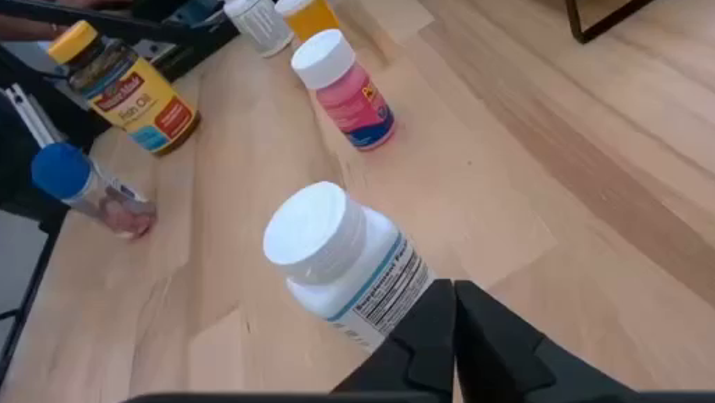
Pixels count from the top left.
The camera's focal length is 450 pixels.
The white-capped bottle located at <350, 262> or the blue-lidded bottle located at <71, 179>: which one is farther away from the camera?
blue-lidded bottle
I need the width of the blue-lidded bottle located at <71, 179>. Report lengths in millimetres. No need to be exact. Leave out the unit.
38
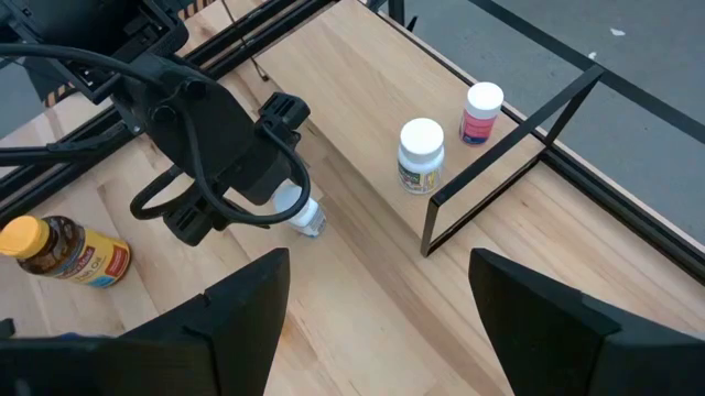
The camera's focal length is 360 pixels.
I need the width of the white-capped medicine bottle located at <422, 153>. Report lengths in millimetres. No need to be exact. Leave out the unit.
48
